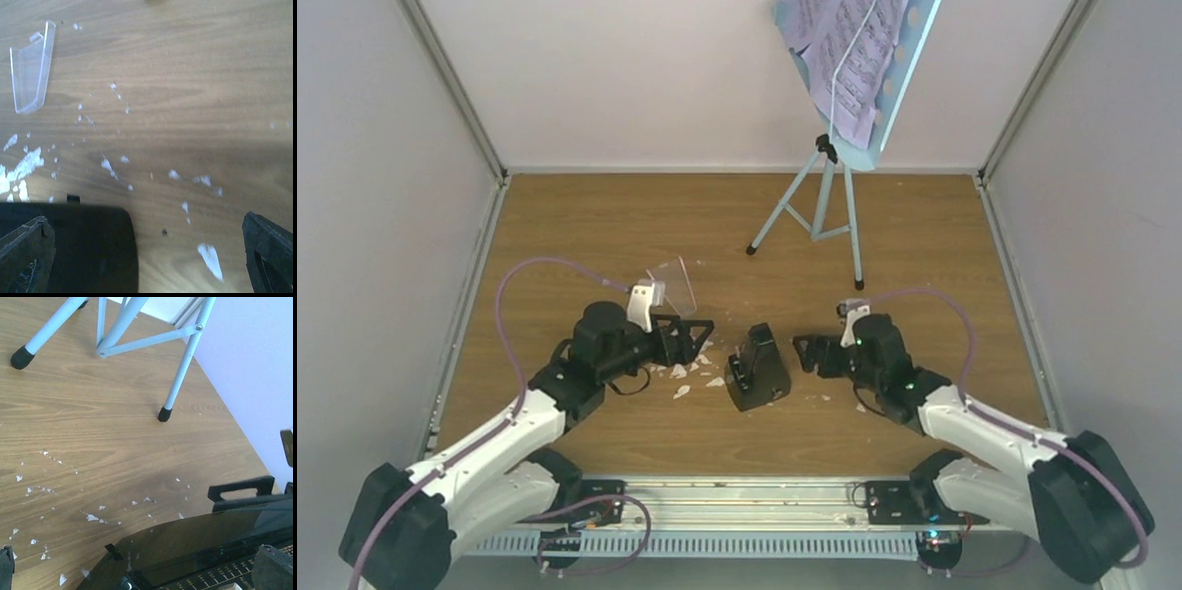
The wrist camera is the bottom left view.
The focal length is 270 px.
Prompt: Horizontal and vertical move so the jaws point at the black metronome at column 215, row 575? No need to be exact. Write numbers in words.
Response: right five centimetres and down six centimetres

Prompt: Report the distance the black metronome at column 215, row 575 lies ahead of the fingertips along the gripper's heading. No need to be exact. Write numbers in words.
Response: five centimetres

